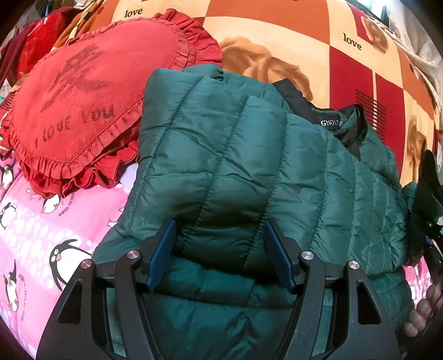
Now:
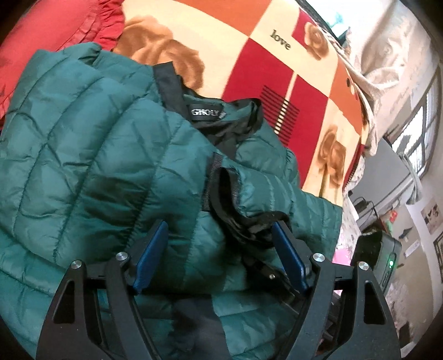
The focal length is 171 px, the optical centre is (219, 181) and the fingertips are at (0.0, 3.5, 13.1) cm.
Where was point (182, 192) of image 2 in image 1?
[345, 191]
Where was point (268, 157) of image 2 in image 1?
[377, 156]
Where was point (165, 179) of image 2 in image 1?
[333, 181]
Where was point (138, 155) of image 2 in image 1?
[314, 163]
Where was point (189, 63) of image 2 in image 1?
[295, 78]
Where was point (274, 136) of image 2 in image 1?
[376, 136]
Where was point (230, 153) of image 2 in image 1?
[357, 156]
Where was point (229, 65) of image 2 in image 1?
[326, 75]
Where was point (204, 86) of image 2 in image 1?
[314, 98]
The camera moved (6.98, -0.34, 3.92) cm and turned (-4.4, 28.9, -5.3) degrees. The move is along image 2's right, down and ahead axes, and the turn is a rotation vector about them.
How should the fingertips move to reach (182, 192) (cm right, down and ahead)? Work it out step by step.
Match in image 1: (345, 191)
Lens distortion: too large to triangulate
Depth by eye ~ 13.4 cm
Right of the camera = (x - centre x) * depth / focal length = (182 - 219) * 13.4 / 171 = -2.9 cm
Down from the camera = (y - centre y) * depth / focal length = (192 - 181) * 13.4 / 171 = 0.9 cm
From the fingertips = (right, down, depth) - fingertips = (-2.9, 0.9, 13.4) - (0.0, 3.5, 13.1) = (-2.9, -2.6, 0.3) cm
Between the fingers? no
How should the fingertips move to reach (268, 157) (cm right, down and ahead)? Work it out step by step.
Match in image 1: (377, 156)
Lens distortion: too large to triangulate
Depth by eye ~ 25.8 cm
Right of the camera ~ 7.7 cm
Down from the camera ~ -3.8 cm
From the fingertips = (right, down, depth) - fingertips = (7.7, -3.8, 25.8) - (0.0, 3.5, 13.1) = (7.7, -7.3, 12.7) cm
Between the fingers? no
